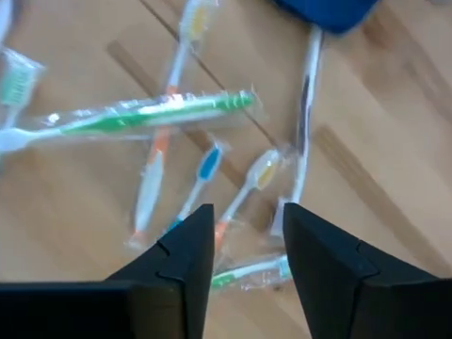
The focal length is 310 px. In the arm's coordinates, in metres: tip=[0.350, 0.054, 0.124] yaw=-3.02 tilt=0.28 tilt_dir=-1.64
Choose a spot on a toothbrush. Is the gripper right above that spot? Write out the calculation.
Toothbrush: pixel (183, 109)
Spot straight below the gripper: (230, 177)
Gap right in the picture ≈ -0.035 m
Gap up in the picture ≈ 0.050 m
Picture right, in the arm's axes = (cos(yaw), sin(yaw)) = (cos(-3.02), sin(-3.02)) = (-0.993, -0.121)
Picture up, in the arm's axes = (-sin(yaw), cos(yaw)) = (0.121, -0.993)
Move = gap right × picture right + gap up × picture up = -0.035 × (-0.993, -0.121) + 0.050 × (0.121, -0.993) = (0.041, -0.045) m
Goal = tip + move = (0.350, 0.054) + (0.041, -0.045) = (0.391, 0.009) m
Length of the move = √(0.041² + (-0.045)²) = 0.061 m
Lined up (within 0.02 m)? 0.061 ≥ 0.02, so no
